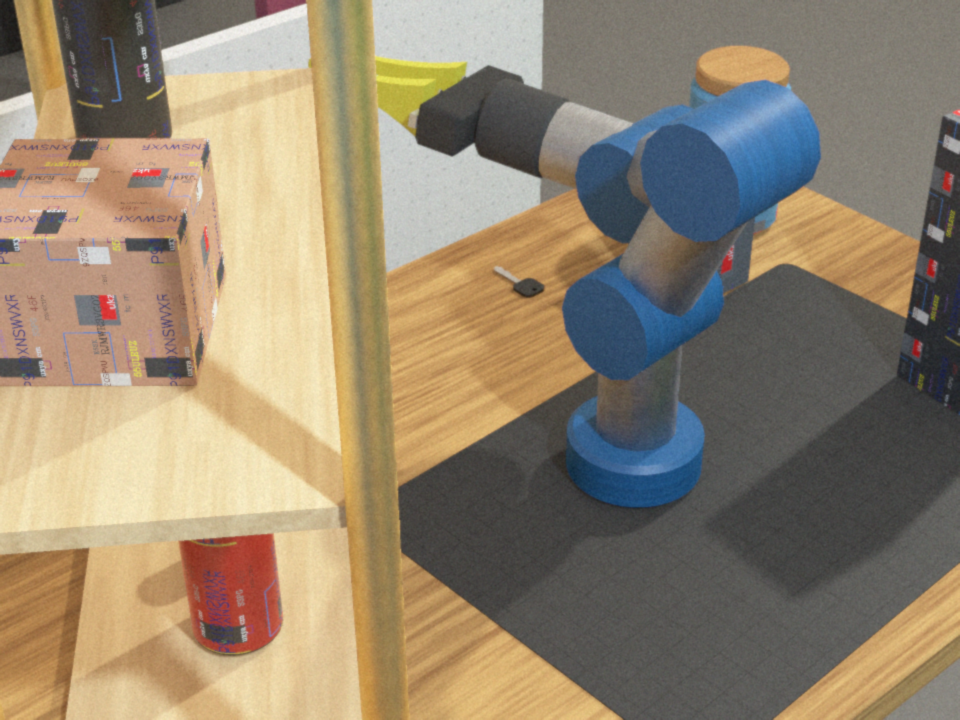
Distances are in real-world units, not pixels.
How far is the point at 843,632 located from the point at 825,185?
238.0 cm

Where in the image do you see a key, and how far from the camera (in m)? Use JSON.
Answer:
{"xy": [523, 285], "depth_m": 1.243}

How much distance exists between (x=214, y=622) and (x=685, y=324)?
0.332 meters

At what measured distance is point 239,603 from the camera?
882 mm

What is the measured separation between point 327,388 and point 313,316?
5.8 cm

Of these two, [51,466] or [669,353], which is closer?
[51,466]

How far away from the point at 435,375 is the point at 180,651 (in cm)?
31.9

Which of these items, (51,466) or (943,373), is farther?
(943,373)

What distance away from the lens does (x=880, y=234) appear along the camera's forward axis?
1.308 metres

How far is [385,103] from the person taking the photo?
3.520ft

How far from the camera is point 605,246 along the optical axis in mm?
1296

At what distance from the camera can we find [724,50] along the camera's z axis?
1.273 m

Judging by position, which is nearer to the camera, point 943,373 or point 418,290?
point 943,373

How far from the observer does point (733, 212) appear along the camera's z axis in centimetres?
84.6

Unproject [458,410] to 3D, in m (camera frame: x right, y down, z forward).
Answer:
(-0.015, 0.036, 1.116)

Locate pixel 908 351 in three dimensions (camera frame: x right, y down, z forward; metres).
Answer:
(0.305, -0.006, 1.124)

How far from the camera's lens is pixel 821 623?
940mm

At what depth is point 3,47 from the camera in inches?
147.27
